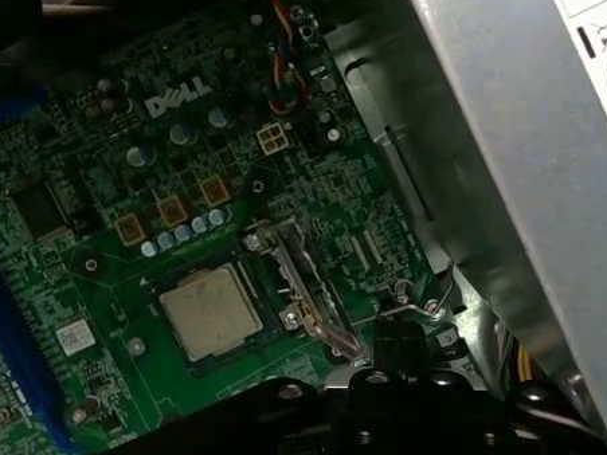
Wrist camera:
Would pulling the cpu at pixel 211,310 toward the grey power supply at pixel 591,112 mean dragging it to the left in the image?
no

To slide the grey power supply at pixel 591,112 toward the cpu at pixel 211,310, which way do I push it, left or right, from the camera's view?
left

